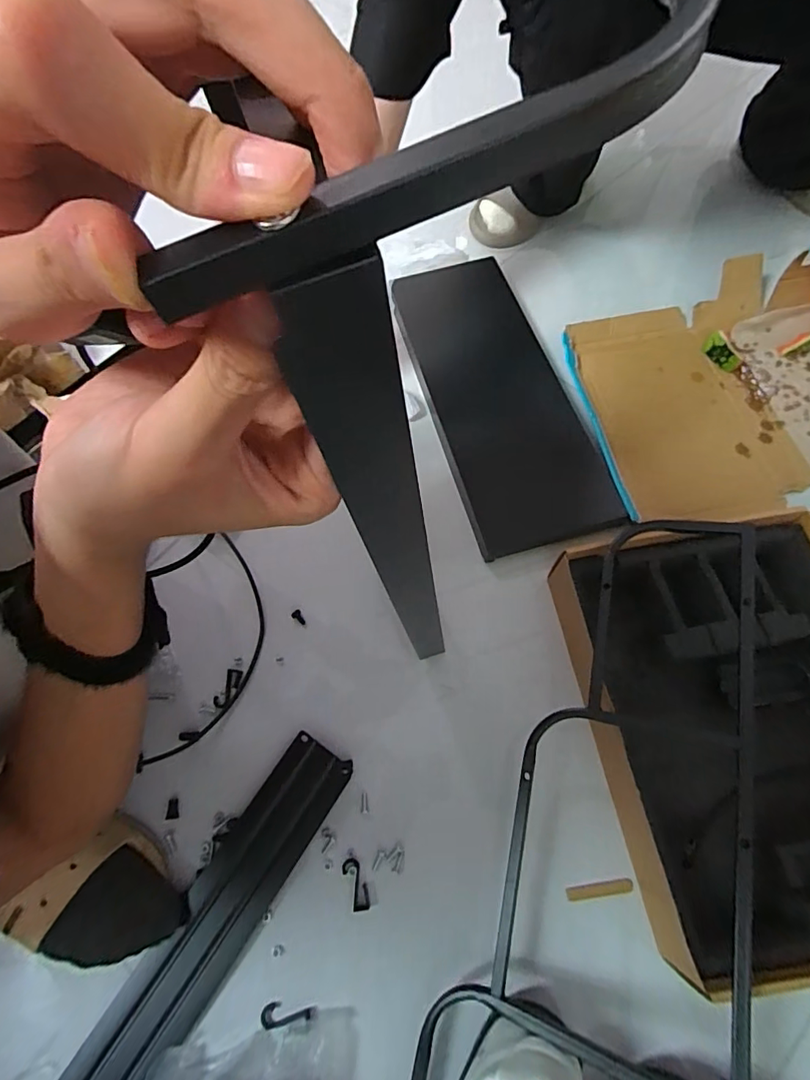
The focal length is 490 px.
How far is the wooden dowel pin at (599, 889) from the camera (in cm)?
43.9
